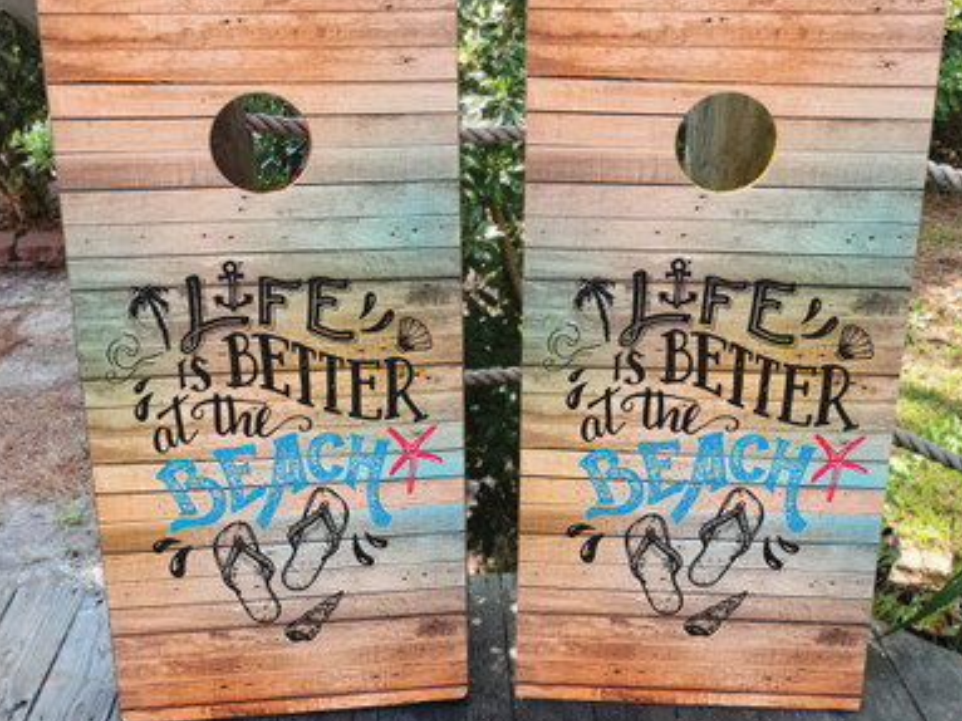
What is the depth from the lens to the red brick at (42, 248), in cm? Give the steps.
Edges: (15, 248), (64, 248)
Actual size across the line of sight ≈ 29.5 cm
Size in pixels = 64 − 15 = 49 px
Focal length ≈ 1230 px
Distance from the camera = focal length × actual size / size in pixels = 1230 × 29.5 / 49 = 740.5 cm
